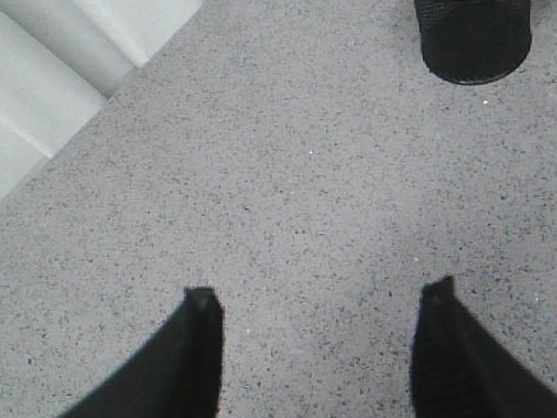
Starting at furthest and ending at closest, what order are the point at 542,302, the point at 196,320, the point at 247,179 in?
the point at 247,179, the point at 542,302, the point at 196,320

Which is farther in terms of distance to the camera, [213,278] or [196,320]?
[213,278]

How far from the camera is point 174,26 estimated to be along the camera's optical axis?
22.44 inches

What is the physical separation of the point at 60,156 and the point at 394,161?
0.947 ft

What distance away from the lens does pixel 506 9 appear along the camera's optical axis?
1.256 ft

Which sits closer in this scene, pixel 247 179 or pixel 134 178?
pixel 247 179

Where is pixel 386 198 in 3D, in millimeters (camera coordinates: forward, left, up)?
(439, -76, 7)

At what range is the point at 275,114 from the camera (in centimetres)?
50.0

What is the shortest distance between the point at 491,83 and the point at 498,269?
5.53 inches

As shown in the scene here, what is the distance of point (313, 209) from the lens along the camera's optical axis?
0.454 metres

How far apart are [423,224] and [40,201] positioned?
1.040ft

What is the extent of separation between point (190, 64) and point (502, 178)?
28.5 cm

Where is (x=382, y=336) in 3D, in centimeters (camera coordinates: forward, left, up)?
(40.2, -6.6, -8.0)

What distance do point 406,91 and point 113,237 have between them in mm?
252

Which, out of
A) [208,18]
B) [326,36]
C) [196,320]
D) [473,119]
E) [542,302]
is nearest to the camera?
[196,320]

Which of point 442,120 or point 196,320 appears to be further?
point 442,120

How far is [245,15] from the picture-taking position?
0.554m

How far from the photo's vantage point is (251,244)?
0.459 meters

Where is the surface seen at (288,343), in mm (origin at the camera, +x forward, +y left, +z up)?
(421, -7, -87)

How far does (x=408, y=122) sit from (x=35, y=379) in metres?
0.322

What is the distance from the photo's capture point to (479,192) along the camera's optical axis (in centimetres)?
41.8

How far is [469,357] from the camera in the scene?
0.088 meters

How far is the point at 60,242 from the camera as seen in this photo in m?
0.515
